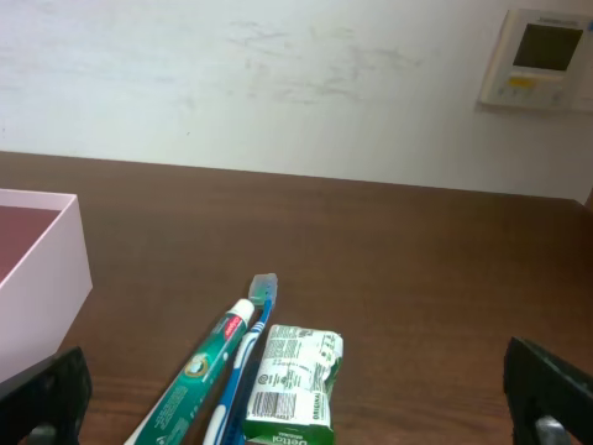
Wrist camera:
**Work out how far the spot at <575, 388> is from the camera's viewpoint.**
67 mm

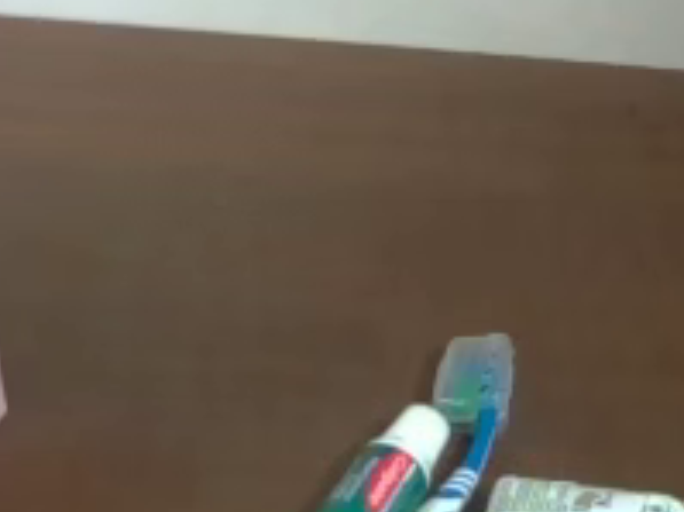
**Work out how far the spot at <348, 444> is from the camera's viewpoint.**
358 mm

